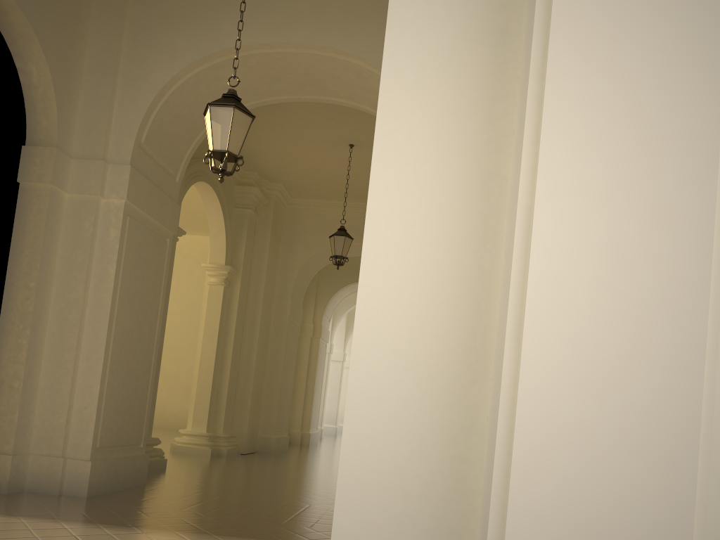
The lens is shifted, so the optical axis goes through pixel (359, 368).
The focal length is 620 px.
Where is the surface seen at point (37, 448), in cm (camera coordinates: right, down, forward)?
(-379, 94, 723)

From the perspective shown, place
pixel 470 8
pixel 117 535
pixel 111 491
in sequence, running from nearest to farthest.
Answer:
pixel 470 8 < pixel 117 535 < pixel 111 491

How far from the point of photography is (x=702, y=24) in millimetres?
1968

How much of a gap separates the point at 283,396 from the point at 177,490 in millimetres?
7877

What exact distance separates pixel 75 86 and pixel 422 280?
693cm

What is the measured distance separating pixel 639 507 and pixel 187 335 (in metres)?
20.2

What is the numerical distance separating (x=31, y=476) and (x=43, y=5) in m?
5.26

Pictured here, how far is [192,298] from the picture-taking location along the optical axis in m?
21.0

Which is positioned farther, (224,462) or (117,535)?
(224,462)

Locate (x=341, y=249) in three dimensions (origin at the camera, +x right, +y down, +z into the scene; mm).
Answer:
(-364, -2326, 12038)

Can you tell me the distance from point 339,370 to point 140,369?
21137 mm

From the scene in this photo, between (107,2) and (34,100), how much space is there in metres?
1.62

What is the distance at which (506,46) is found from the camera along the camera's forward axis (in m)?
2.44

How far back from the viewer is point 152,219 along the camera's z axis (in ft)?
26.8

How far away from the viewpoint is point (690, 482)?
1.86 metres

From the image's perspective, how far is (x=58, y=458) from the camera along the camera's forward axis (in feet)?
23.5

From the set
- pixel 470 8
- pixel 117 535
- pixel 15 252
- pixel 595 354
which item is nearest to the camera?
pixel 595 354

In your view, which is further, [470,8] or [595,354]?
[470,8]

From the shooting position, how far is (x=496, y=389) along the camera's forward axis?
2142mm

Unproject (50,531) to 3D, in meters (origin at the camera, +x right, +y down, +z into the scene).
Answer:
(-2.73, 1.44, 5.44)

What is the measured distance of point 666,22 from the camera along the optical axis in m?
1.98

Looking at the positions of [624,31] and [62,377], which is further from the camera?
[62,377]

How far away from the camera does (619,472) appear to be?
1889 mm
